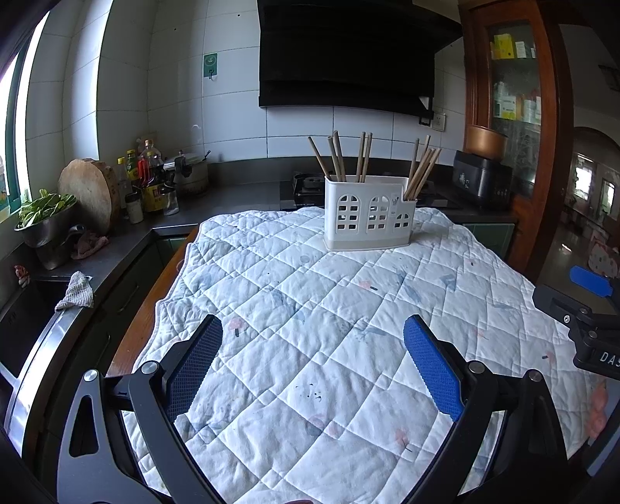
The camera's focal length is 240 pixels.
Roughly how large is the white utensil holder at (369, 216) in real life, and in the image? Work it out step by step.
Physical span ≈ 15.7 cm
Opposite edges: (370, 175), (370, 249)
Span in pixels = 249 − 175 = 74 px
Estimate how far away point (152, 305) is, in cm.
33.3
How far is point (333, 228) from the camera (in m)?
0.467
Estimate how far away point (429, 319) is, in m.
0.308
